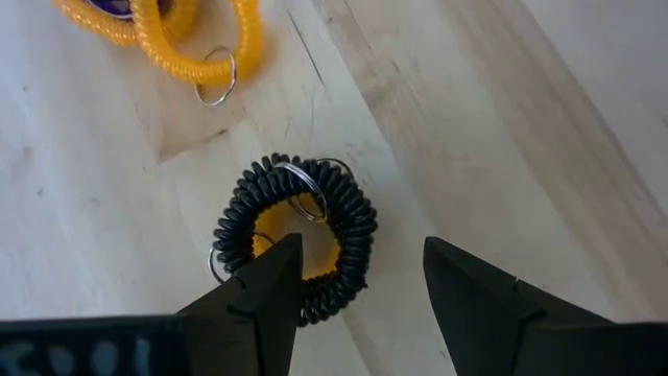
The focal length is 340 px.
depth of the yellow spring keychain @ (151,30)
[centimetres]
13.1cm
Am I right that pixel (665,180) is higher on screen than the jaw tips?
Yes
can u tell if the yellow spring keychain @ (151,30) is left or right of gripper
Left
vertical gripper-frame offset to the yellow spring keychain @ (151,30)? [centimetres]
Up 7.0cm
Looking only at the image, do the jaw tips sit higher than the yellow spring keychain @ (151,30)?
No
